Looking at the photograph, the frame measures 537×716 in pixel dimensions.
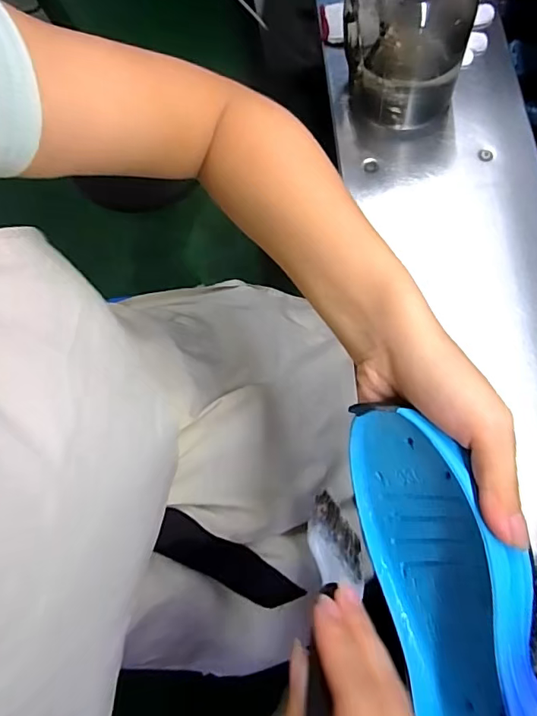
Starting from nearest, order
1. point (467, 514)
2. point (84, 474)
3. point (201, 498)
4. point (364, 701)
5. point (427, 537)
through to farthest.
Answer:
1. point (364, 701)
2. point (84, 474)
3. point (467, 514)
4. point (427, 537)
5. point (201, 498)

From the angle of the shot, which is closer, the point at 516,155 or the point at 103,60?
the point at 103,60

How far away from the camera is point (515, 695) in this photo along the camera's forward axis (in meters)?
0.22

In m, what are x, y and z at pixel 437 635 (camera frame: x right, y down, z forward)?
(0.092, 0.143, 0.268)

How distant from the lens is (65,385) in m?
0.21

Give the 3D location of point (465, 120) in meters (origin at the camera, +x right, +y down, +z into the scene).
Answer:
(0.242, -0.291, 0.536)

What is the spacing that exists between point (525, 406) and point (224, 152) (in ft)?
1.23

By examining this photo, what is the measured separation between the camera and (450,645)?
0.860ft

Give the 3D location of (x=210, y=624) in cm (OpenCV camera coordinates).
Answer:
(-4.0, 20.4, 42.4)

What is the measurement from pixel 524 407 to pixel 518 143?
311mm

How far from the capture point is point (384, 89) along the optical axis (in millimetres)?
527

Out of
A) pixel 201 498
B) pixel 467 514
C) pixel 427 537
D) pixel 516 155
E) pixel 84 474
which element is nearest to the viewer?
pixel 84 474

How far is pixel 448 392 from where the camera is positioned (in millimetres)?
210

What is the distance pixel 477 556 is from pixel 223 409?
0.722 ft

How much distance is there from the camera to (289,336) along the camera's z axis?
0.52 metres

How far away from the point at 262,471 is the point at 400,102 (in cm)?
43.5

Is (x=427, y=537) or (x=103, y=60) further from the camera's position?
(x=427, y=537)

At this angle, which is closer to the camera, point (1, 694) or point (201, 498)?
point (1, 694)

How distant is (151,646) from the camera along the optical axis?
16.22 inches

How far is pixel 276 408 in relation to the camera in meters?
0.43

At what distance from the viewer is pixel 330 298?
10.22 inches

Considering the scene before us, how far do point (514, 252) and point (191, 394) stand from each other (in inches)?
14.76

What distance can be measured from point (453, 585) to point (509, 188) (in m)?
0.44
